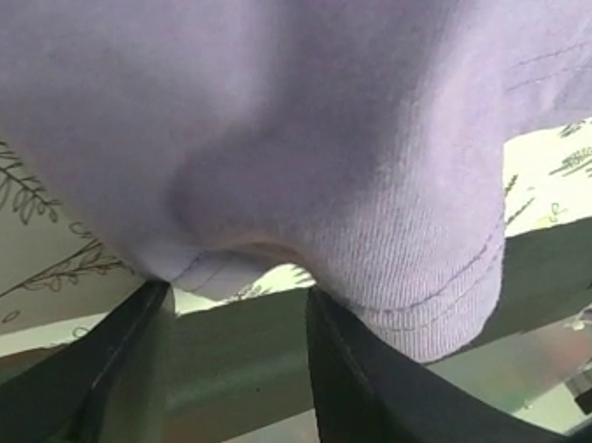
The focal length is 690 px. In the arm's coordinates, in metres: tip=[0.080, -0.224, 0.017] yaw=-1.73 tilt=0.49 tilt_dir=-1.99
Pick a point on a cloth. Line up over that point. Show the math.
Cloth: at (265, 20)
Going straight down, the gripper lands at: (225, 285)
Error right in the picture: about 0.007 m
Error up in the picture: about 0.071 m
Picture right, in the arm's axes = (cos(yaw), sin(yaw)) = (cos(-1.73), sin(-1.73)) = (-0.159, -0.987)
Picture up, in the arm's axes = (-sin(yaw), cos(yaw)) = (0.987, -0.159)
Move = error right * picture right + error up * picture up = 0.007 * (-0.159, -0.987) + 0.071 * (0.987, -0.159) = (0.069, -0.018) m
New position = tip + move = (0.080, -0.224) + (0.069, -0.018) = (0.149, -0.242) m
Distance to move = sqrt(0.069^2 + (-0.018)^2) = 0.071 m
Lined up to begin with (within 0.02 m)? 0.071 >= 0.02, so no
